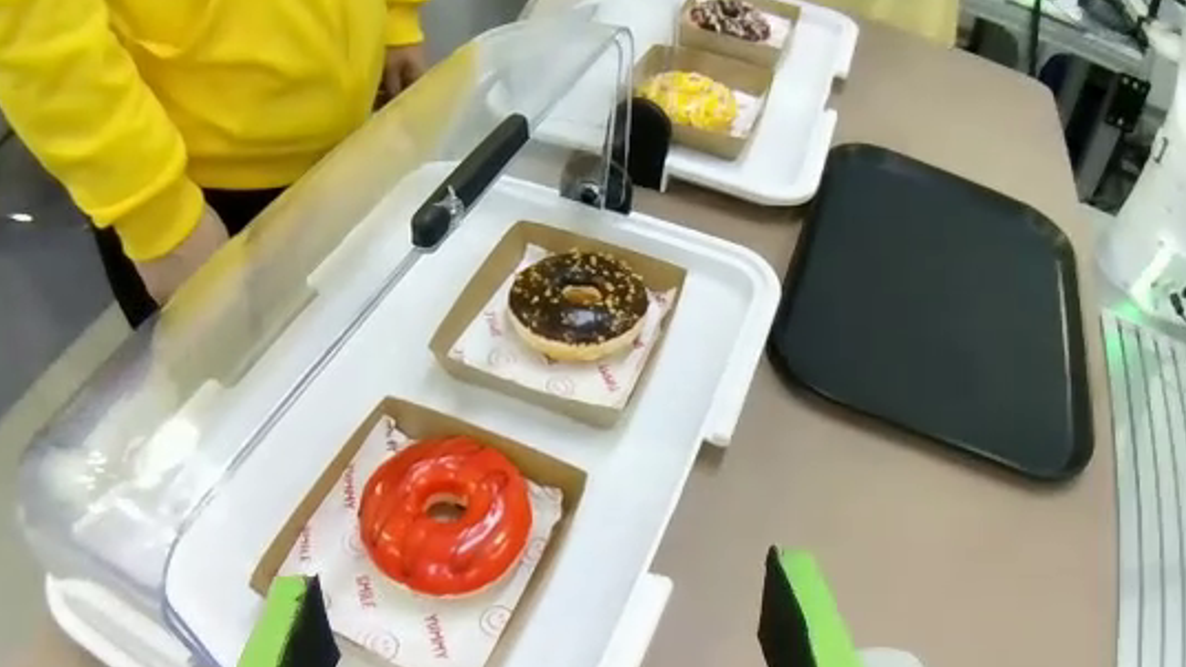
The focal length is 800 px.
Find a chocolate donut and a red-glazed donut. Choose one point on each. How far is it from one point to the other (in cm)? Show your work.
Chocolate donut: at (579, 305), depth ≈ 51.3 cm
Red-glazed donut: at (447, 511), depth ≈ 42.5 cm
Difference in the image plane ≈ 14.1 cm
Depth difference = 51.3 - 42.5 = 8.8 cm
Straight-line distance = √(difference in the image plane² + depth difference²) = √(14.1² + 8.8²) = 16.6 cm
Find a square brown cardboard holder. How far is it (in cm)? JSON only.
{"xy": [663, 274], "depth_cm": 55.7}
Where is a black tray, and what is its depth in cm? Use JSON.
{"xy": [933, 308], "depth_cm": 56.7}
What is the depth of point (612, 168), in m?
0.569
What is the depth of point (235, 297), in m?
0.322
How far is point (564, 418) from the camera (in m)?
0.496
